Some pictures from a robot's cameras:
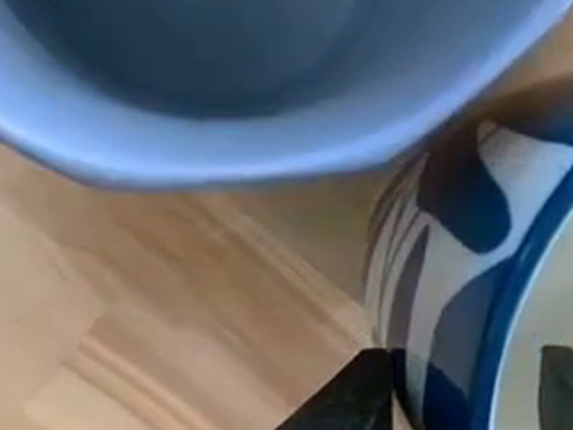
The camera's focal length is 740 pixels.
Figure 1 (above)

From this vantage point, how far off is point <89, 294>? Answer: 21.7 cm.
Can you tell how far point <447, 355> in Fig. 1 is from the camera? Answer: 8.9 cm.
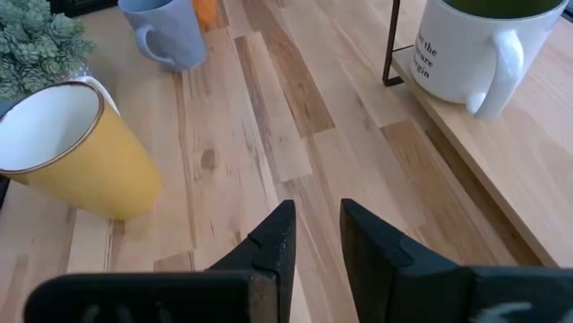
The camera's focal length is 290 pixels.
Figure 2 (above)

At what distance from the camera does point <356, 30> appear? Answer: 43.3 cm.
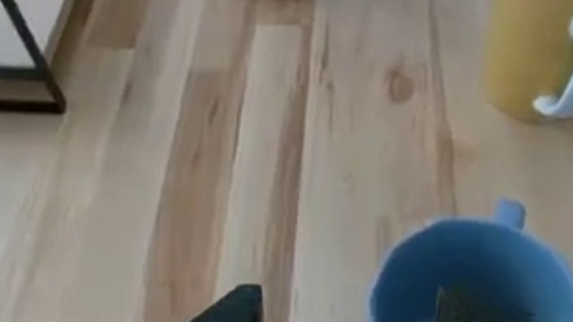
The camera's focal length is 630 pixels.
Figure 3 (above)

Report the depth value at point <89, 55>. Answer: 47.6 cm.
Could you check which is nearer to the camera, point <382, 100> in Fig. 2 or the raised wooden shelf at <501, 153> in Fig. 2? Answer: The raised wooden shelf at <501, 153> in Fig. 2.
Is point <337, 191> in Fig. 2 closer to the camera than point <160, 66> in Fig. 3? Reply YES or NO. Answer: YES.
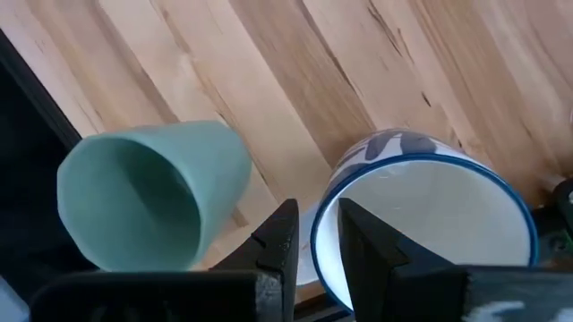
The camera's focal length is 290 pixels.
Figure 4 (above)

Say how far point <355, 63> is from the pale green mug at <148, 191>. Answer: 17.5 cm.
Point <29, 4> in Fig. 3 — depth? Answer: 44.2 cm.
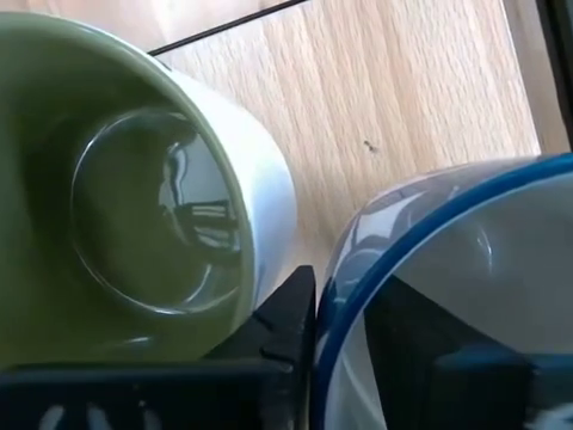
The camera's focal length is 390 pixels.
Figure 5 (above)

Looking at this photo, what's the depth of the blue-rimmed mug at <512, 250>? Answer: 11.9 cm.
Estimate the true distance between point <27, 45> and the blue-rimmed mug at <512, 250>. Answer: 13.8 cm.
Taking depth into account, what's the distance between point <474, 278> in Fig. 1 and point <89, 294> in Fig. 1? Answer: 15.2 cm.
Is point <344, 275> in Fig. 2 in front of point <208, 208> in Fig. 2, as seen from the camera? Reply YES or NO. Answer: YES.
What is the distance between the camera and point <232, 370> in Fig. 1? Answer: 22.3 cm.
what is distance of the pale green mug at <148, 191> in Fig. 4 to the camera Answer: 21.4 cm.
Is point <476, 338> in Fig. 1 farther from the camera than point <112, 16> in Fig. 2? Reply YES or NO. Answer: NO.
